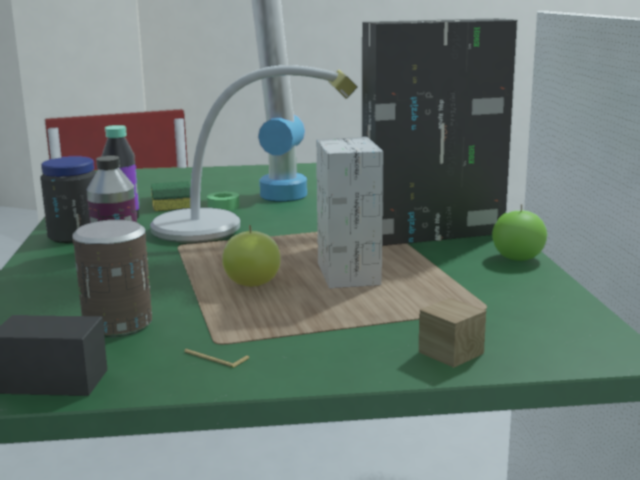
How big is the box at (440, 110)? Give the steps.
Physical size ≈ 30.2 cm
Edge pixels: (440, 20), (440, 239)
Size in the image = 239 − 20 = 219 px
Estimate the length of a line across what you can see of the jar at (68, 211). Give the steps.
Physical size ≈ 12.4 cm
Edge pixels: (68, 157), (68, 243)
Size in the image = 243 − 157 = 86 px
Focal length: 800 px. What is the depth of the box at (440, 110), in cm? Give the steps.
Distance = focal length × physical size / size in the image = 800 × 30.2 / 219 = 110.3 cm
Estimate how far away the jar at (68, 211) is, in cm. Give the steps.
Distance = focal length × physical size / size in the image = 800 × 12.4 / 86 = 115.3 cm
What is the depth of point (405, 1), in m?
3.49
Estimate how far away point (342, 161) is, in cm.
92.8
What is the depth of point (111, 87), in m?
3.70
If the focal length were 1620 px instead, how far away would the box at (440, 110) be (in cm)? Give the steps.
Distance = focal length × physical size / size in the image = 1620 × 30.2 / 219 = 223.4 cm
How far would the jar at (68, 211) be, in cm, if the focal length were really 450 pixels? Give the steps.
Distance = focal length × physical size / size in the image = 450 × 12.4 / 86 = 64.9 cm
